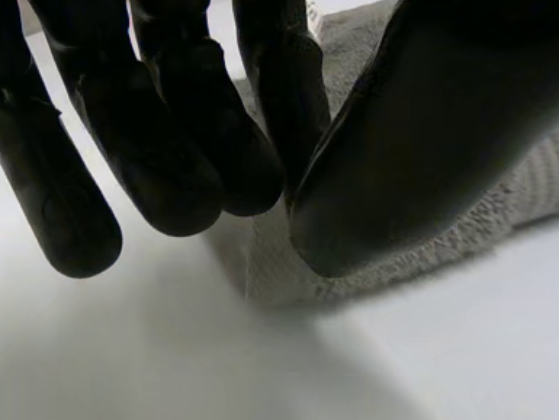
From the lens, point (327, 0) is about 44 cm away.
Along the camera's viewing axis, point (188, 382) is 16 cm out.
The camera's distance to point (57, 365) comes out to 17 cm.
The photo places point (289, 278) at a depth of 17 cm.
